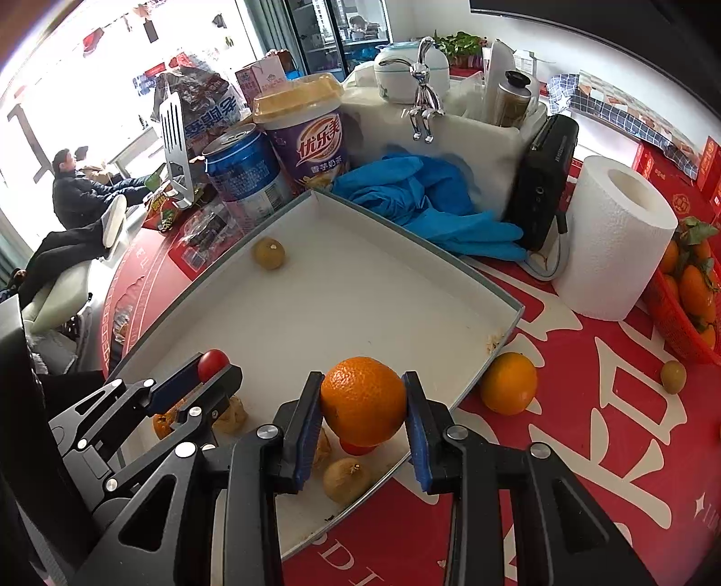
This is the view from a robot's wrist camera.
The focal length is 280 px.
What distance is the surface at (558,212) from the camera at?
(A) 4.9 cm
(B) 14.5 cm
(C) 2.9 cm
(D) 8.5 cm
(B) 14.5 cm
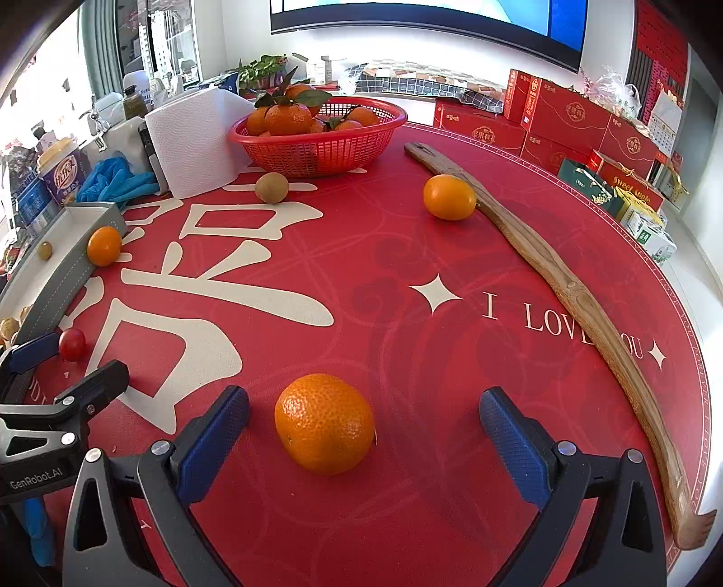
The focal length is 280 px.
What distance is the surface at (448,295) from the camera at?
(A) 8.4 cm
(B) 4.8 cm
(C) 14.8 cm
(C) 14.8 cm
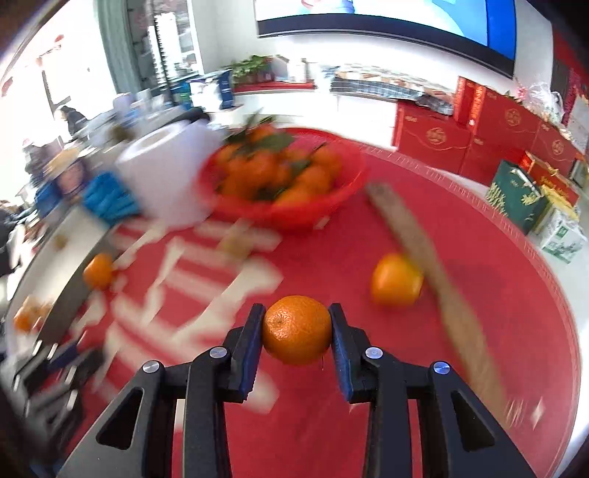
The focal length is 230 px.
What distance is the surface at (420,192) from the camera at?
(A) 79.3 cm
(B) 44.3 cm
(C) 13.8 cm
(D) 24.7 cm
(D) 24.7 cm
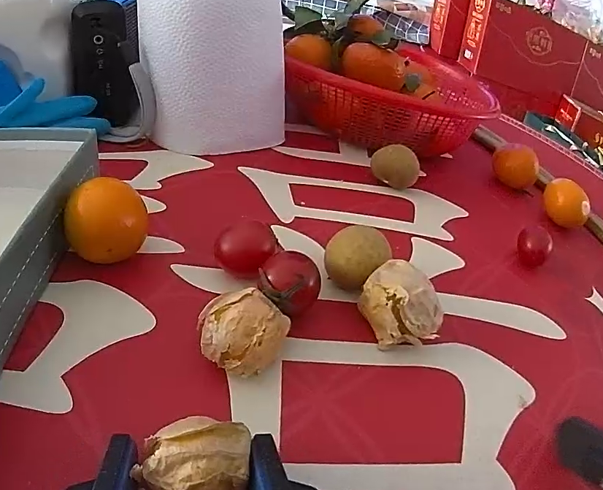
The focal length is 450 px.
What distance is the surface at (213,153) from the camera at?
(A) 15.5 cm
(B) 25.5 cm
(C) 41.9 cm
(B) 25.5 cm
